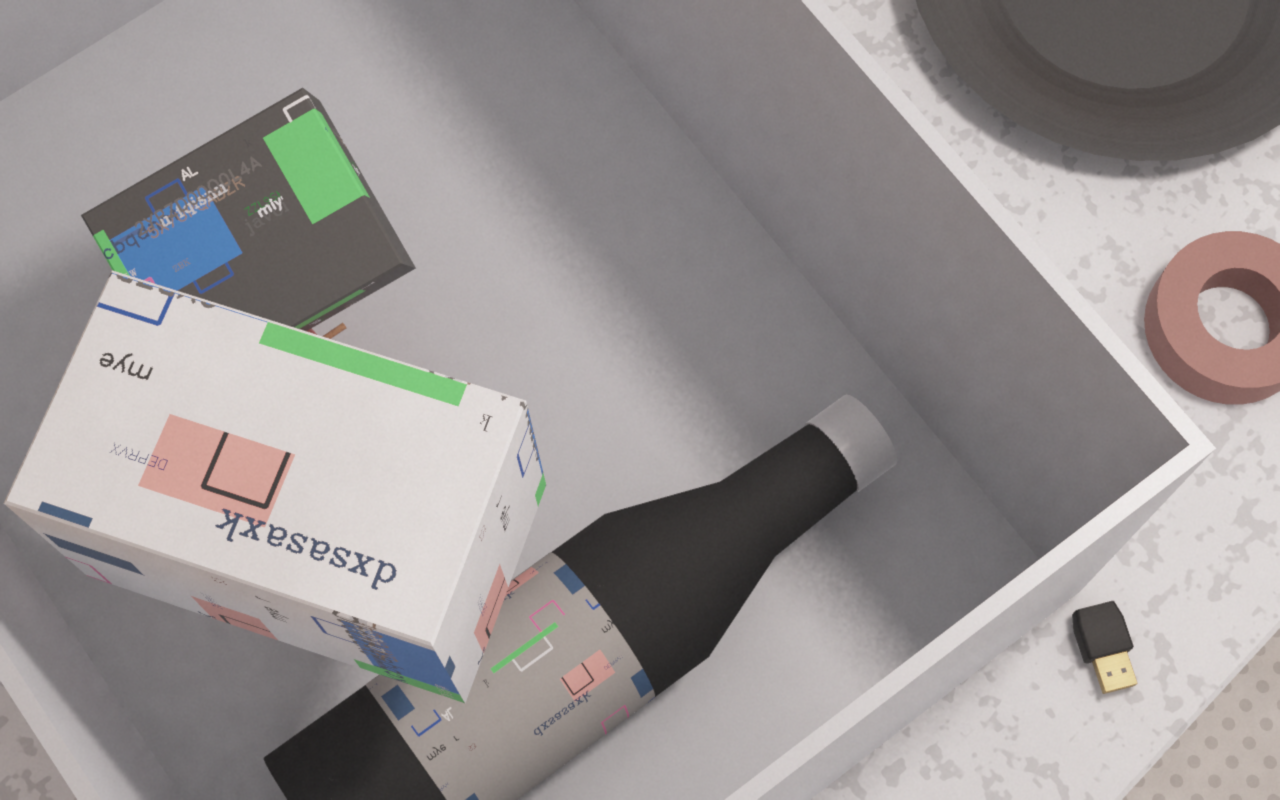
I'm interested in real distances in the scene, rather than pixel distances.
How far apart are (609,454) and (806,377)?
0.078 meters

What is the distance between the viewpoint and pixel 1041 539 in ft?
2.249

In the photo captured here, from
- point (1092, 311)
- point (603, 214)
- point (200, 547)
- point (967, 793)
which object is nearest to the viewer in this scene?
point (200, 547)

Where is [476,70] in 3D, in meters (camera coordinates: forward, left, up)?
(0.761, 0.063, 0.128)

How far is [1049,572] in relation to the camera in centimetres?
52.6

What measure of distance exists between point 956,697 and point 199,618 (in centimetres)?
26.7

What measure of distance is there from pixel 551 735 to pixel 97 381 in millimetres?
192

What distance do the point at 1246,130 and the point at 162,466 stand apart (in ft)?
1.425

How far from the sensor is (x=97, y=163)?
0.747 metres

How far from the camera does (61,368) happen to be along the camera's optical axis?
28.37 inches

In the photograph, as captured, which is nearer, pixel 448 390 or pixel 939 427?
pixel 448 390

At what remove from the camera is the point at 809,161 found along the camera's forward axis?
0.657m

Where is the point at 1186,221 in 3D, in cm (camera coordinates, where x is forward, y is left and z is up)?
(74.6, -20.8, 6.8)

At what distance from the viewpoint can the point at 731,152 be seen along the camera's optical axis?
720 millimetres

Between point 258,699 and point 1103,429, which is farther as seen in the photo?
point 258,699

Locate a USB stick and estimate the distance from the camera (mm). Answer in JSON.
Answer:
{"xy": [1105, 645], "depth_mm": 683}

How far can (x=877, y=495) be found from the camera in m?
0.707

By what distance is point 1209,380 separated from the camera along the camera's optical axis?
70.7cm
